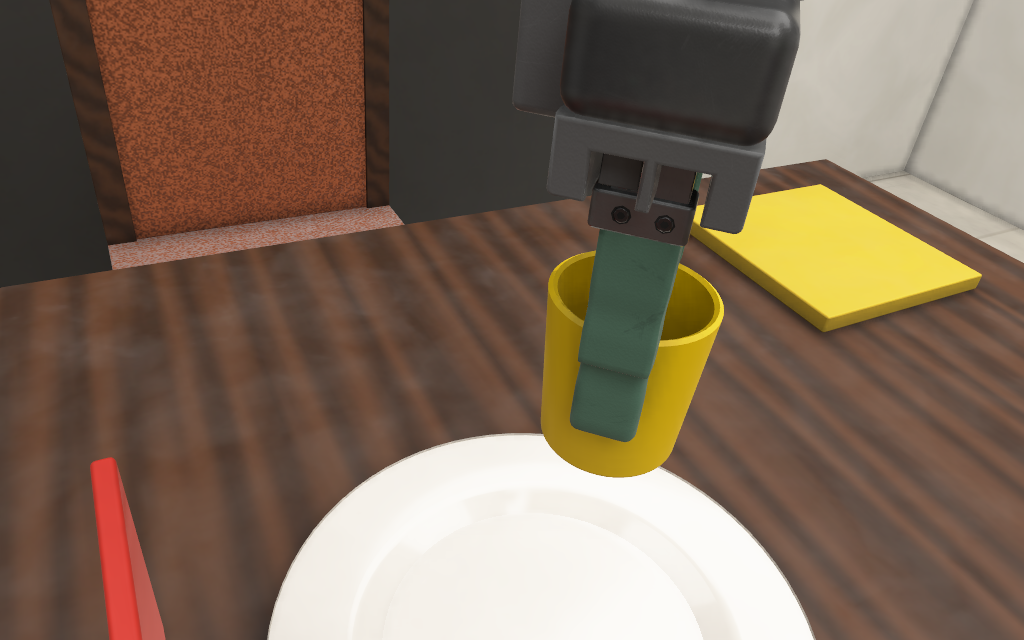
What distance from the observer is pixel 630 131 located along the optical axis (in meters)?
0.169

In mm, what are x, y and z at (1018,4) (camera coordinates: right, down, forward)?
(1638, -1020, 2488)

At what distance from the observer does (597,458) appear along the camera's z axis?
263mm

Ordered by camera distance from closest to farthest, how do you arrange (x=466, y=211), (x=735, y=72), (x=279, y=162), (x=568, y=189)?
(x=735, y=72) < (x=568, y=189) < (x=279, y=162) < (x=466, y=211)

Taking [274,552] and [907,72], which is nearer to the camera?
[274,552]

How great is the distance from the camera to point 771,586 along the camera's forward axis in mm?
397

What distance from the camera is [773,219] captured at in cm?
75.9

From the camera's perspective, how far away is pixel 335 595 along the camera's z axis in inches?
14.63

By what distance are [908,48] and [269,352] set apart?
8.879ft

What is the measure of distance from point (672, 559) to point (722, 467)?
9.6cm

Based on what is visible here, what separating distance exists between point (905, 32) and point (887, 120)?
31.9 centimetres

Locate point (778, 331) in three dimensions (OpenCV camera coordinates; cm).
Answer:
(21.6, 0.9, 62.5)

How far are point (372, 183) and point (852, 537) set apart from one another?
1008 mm

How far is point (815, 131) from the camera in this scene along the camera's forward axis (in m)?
2.599

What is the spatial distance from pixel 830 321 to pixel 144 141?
94.3 centimetres

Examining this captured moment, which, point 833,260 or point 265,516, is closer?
point 265,516

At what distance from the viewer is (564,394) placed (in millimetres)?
257

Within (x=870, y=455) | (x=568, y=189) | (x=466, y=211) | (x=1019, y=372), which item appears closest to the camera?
(x=568, y=189)

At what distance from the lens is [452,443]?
46.1 cm

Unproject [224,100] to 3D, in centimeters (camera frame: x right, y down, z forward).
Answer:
(-41.5, -31.7, 111.0)

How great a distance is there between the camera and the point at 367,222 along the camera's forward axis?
4.169ft

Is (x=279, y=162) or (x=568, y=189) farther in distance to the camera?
(x=279, y=162)

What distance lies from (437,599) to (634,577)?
0.105 meters
